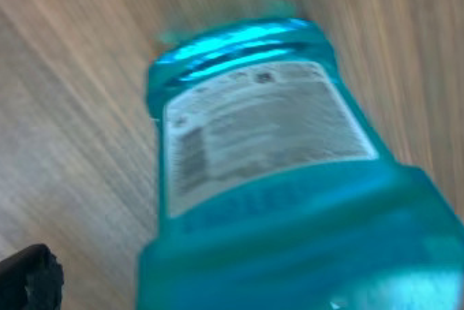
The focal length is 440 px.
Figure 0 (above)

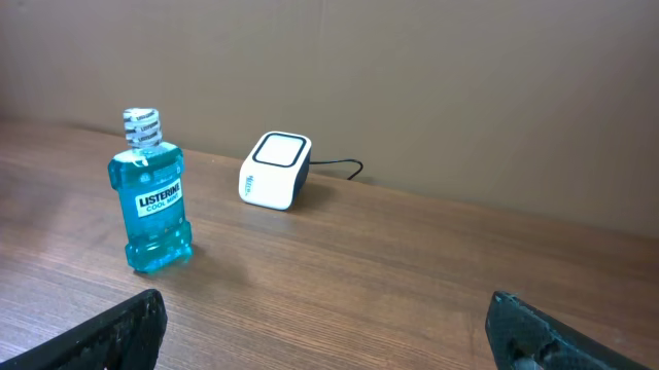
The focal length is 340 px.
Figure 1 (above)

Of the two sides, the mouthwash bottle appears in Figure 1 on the left.
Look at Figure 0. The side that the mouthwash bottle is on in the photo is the right.
